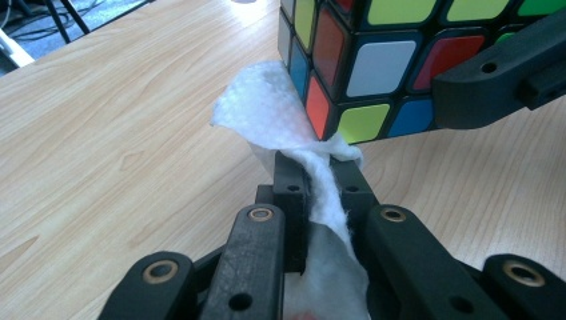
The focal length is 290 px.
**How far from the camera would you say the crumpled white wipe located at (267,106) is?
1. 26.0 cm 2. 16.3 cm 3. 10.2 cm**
3. 10.2 cm

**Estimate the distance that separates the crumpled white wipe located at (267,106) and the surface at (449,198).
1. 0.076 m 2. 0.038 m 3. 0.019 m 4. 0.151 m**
4. 0.151 m

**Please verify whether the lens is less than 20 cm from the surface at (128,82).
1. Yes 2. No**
2. No

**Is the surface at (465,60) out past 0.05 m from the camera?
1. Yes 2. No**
1. Yes

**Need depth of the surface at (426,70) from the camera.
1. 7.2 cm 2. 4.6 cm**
1. 7.2 cm

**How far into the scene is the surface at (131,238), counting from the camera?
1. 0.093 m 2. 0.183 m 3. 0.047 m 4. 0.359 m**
2. 0.183 m

